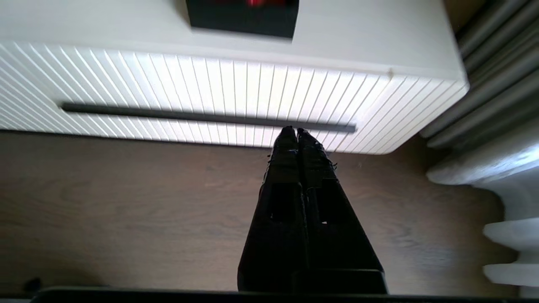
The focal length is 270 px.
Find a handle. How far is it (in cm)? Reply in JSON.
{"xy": [206, 117], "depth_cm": 53.4}
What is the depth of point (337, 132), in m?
0.550
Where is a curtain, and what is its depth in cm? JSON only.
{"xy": [497, 139], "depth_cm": 67.9}
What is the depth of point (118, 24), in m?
0.409
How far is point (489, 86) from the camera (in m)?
0.649
